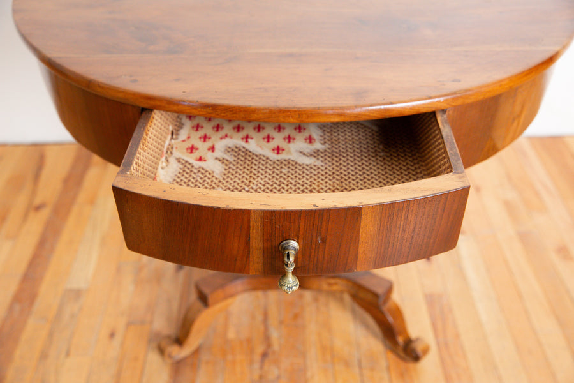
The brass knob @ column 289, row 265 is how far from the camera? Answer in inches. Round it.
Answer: Approximately 35in.
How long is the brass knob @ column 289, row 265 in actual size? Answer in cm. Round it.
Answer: 6cm end to end.
